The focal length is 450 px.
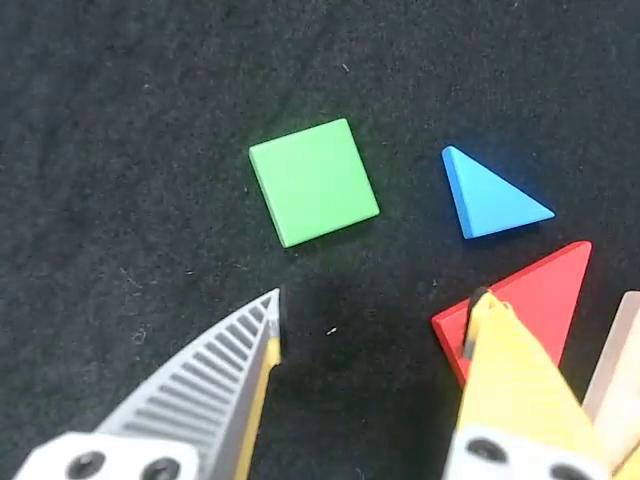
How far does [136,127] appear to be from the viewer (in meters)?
0.154

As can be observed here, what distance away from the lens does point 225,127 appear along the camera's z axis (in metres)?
0.159

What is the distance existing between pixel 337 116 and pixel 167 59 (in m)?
0.062

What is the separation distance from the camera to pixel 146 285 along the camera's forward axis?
15.0cm

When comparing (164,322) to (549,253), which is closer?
(164,322)

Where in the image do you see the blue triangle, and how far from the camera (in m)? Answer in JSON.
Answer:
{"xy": [487, 196], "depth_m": 0.164}

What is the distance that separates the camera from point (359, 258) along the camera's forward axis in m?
0.163

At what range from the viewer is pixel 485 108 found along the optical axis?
176 millimetres

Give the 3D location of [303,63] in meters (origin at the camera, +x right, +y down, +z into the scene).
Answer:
(-0.002, -0.062, 0.165)

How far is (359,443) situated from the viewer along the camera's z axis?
15.8cm

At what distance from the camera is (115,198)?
0.495 feet

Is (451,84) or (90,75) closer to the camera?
(90,75)

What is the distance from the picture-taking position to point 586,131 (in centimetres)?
18.2

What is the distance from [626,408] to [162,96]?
0.659 feet

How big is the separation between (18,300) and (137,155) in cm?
5.9

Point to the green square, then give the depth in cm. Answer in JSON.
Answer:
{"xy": [312, 181], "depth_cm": 15.2}

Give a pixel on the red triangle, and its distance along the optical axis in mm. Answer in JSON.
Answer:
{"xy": [530, 300], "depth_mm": 162}

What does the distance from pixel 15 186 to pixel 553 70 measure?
20.0cm

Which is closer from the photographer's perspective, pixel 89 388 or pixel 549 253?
pixel 89 388

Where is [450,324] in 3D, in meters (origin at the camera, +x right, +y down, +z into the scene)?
(0.049, 0.031, 0.157)
